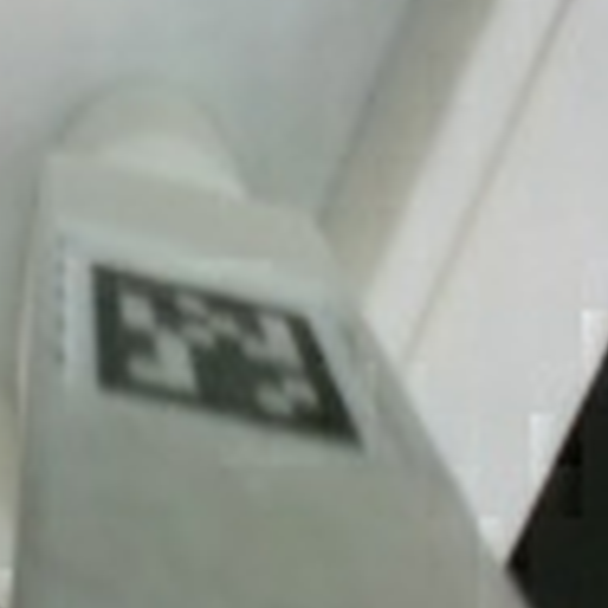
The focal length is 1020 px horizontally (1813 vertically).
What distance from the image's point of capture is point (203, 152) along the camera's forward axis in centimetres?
12.9

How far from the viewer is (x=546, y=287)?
131 millimetres

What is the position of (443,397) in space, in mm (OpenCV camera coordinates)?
(17, 7, 131)

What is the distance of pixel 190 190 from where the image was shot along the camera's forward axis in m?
0.119

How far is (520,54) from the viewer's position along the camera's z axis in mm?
126

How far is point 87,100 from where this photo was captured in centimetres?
14.3

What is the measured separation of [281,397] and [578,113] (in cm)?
6.3

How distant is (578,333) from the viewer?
0.435 feet

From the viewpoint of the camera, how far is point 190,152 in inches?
4.99

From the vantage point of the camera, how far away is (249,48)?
0.482 ft

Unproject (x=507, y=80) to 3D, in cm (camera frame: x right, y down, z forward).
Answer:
(2.4, -1.5, 12.7)

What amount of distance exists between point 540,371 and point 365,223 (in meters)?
0.024

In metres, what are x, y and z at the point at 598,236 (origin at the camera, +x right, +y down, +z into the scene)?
(0.036, -0.004, 0.131)

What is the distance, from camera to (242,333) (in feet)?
0.285
